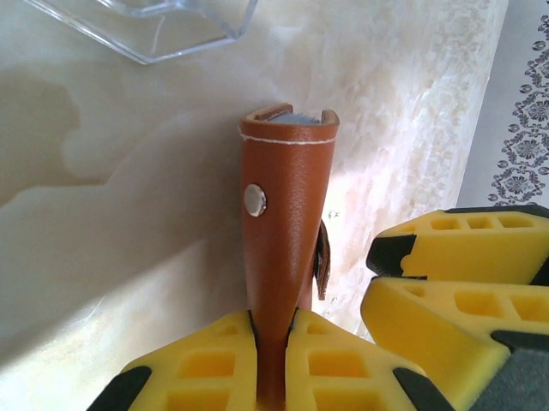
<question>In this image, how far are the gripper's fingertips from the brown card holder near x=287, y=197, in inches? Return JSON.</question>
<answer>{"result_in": 2}</answer>
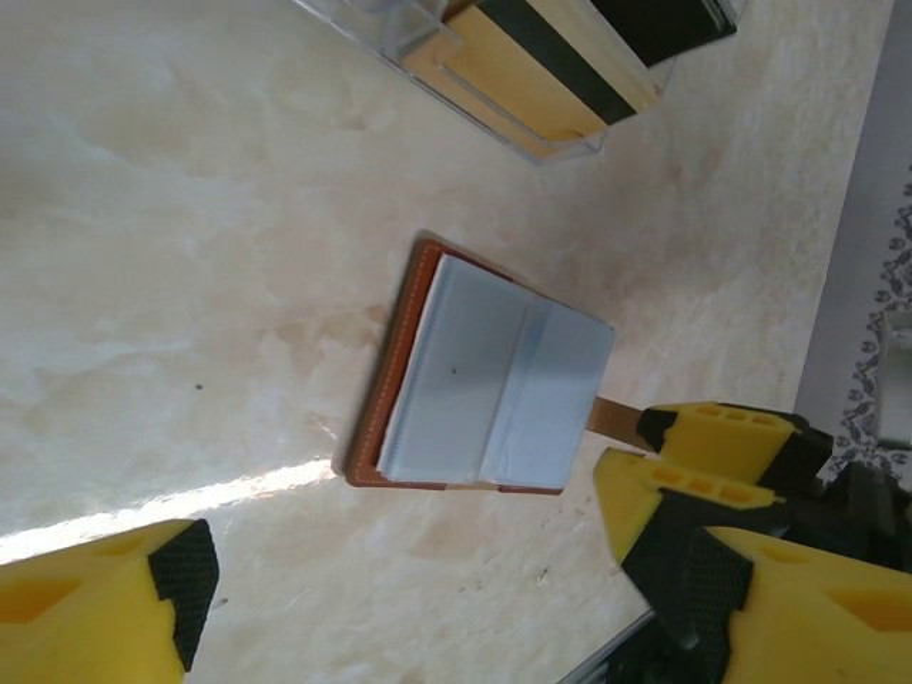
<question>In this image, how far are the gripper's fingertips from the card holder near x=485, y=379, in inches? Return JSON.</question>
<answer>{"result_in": 6}</answer>
